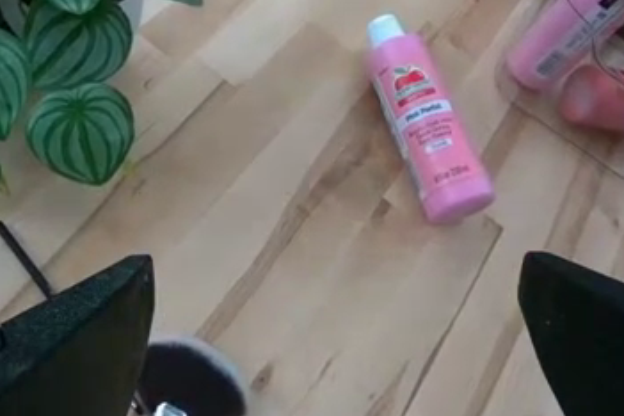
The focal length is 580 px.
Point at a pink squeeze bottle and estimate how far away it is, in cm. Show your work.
Position in the image: (431, 143)
Opposite edges: (391, 129), (452, 104)
Span in pixels = sqrt((452 - 391)^2 + (129 - 104)^2) = 66 px
Real span ≈ 4.5 cm
Depth = focal length * real span / span in pixels = 580 * 4.5 / 66 = 39.5 cm
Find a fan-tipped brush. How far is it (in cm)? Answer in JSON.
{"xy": [178, 395], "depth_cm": 31.6}
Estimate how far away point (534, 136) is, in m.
0.479
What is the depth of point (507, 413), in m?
0.369
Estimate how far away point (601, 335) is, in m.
0.082
